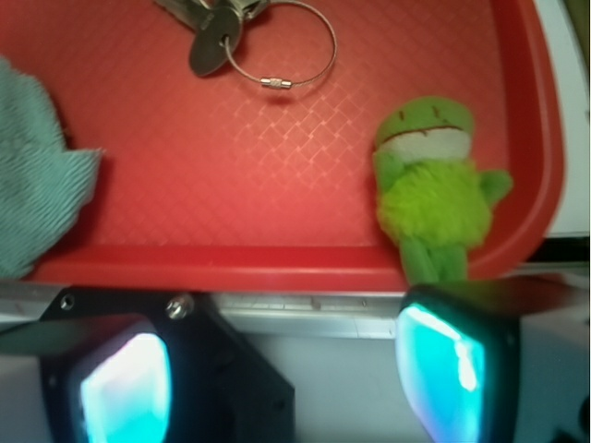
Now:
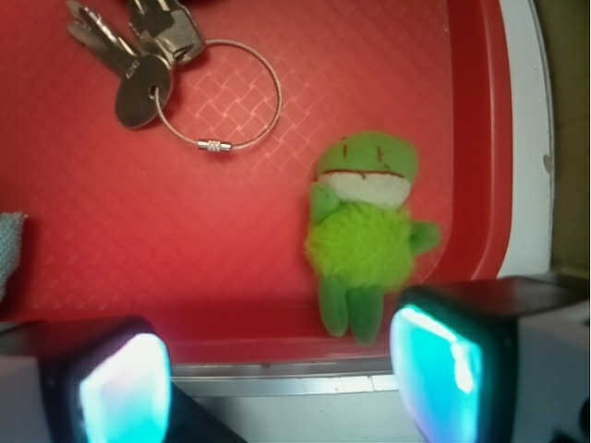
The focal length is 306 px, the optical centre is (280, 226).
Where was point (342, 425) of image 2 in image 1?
[394, 389]
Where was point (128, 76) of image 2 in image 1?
[203, 28]
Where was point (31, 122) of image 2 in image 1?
[114, 74]
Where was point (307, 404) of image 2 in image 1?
[358, 363]
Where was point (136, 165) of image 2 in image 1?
[204, 109]
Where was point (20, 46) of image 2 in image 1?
[107, 12]
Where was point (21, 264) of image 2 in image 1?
[93, 200]
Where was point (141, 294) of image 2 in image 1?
[201, 229]
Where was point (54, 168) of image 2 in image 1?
[132, 113]
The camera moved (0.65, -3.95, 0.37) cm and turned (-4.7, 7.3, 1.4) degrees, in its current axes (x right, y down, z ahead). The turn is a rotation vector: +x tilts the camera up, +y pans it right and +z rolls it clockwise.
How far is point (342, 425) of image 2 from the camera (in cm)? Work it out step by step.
Same point in image 1: (394, 389)
Lens distortion: too large to triangulate
Depth by eye ≈ 16.4 cm
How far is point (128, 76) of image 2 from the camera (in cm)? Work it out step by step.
Same point in image 1: (203, 28)
Lens distortion: too large to triangulate
Depth by eye ≈ 11.6 cm
